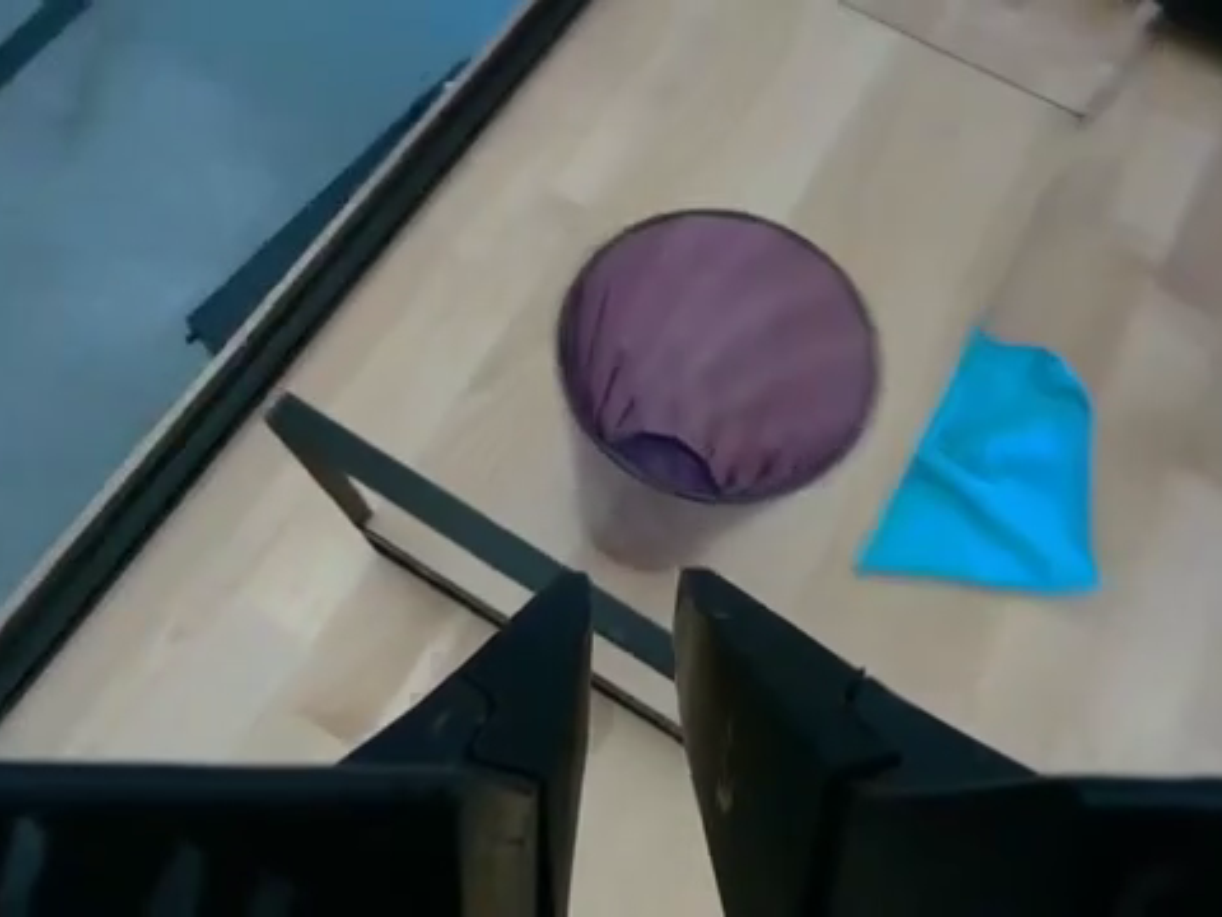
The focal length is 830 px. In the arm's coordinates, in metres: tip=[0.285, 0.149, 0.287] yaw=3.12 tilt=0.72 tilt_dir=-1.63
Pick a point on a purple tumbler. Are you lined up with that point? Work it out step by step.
Purple tumbler: pixel (714, 319)
Going straight down, the gripper lands at: (562, 740)
Gap right in the picture ≈ 0.044 m
Gap up in the picture ≈ 0.124 m
Picture right, in the arm's axes = (cos(yaw), sin(yaw)) = (cos(3.12), sin(3.12)) = (-1.000, 0.022)
Picture up, in the arm's axes = (-sin(yaw), cos(yaw)) = (-0.022, -1.000)
Move = gap right · picture right + gap up · picture up = 0.044 · (-1.000, 0.022) + 0.124 · (-0.022, -1.000) = (-0.047, -0.123) m
New position = tip + move = (0.285, 0.149) + (-0.047, -0.123) = (0.238, 0.026) m
Length of the move = √((-0.047)² + (-0.123)²) = 0.132 m
Lined up (within 0.02 m)? 0.132 ≥ 0.02, so no
